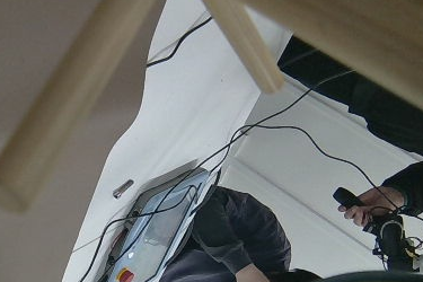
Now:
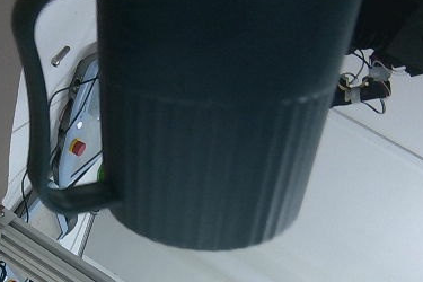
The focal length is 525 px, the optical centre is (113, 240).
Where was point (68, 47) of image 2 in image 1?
[131, 181]
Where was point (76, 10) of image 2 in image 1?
[145, 147]
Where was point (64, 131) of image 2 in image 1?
[115, 259]
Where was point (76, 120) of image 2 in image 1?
[128, 250]
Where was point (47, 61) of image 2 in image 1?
[109, 192]
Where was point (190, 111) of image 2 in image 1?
moved
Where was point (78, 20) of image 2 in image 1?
[145, 156]
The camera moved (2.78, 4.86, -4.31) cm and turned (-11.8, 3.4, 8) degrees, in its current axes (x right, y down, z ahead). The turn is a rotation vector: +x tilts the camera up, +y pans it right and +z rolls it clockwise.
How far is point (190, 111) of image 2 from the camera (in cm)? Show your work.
Match in image 1: it moved, so can't triangulate
Depth by eye ≈ 14.9 cm
